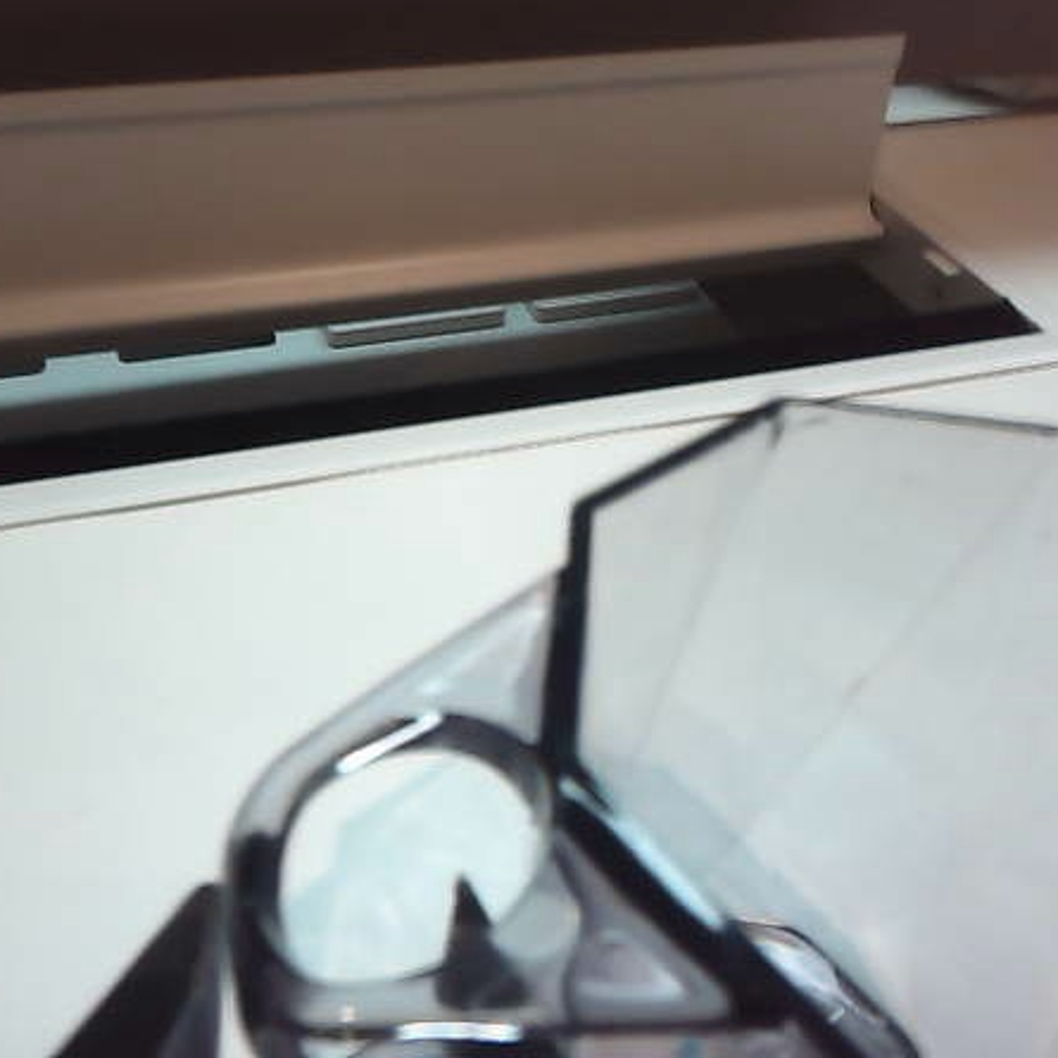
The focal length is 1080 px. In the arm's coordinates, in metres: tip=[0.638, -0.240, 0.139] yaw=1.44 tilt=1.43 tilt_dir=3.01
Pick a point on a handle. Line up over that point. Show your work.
Handle: pixel (402, 868)
Spot straight below the gripper: below the picture
Offset right in the picture ~ 0.004 m
Offset up in the picture ~ 0.057 m
Picture right, in the arm's axes = (cos(yaw), sin(yaw)) = (cos(1.44), sin(1.44)) = (0.130, 0.991)
Picture up, in the arm's axes = (-sin(yaw), cos(yaw)) = (-0.991, 0.130)
Move = offset right * picture right + offset up * picture up = 0.004 * (0.130, 0.991) + 0.057 * (-0.991, 0.130) = (-0.056, 0.011) m
Target = tip + move = (0.638, -0.240) + (-0.056, 0.011) = (0.582, -0.229) m
Distance to move = sqrt((-0.056)**2 + 0.011**2) = 0.057 m
Lined up before moving (within 0.02 m)? 0.057 >= 0.02, so no
